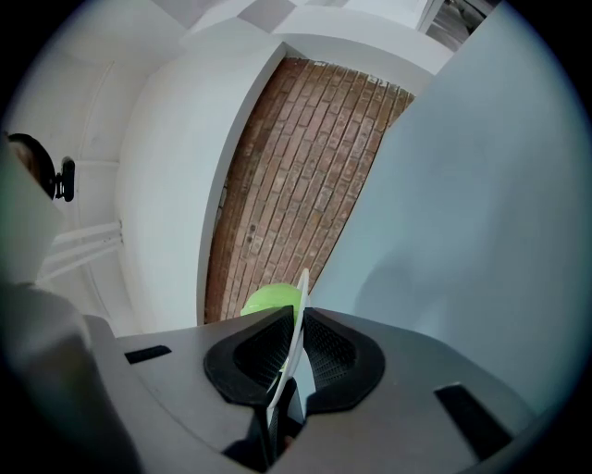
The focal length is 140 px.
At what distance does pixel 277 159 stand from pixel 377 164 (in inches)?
17.86

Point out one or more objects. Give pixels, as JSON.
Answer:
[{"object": "cabbage", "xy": [267, 297]}]

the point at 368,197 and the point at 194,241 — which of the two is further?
the point at 194,241

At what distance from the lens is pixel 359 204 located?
1.768 ft

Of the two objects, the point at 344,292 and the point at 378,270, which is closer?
the point at 378,270

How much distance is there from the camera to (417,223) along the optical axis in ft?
0.574

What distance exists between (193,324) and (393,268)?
1.348m

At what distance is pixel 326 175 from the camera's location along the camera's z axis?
0.601 m

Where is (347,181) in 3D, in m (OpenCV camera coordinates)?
(0.229, -0.253, 0.590)

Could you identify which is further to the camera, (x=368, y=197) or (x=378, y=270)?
(x=368, y=197)

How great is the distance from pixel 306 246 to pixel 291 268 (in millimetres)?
150

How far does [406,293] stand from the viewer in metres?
0.148

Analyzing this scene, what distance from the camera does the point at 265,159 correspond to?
2.081ft

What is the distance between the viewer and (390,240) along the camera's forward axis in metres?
0.237

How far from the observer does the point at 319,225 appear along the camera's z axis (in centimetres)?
65.8

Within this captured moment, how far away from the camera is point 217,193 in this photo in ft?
2.089

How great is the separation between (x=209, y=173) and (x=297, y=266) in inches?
24.99

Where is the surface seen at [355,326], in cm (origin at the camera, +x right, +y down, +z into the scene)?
(3.4, 5.2, 7.0)
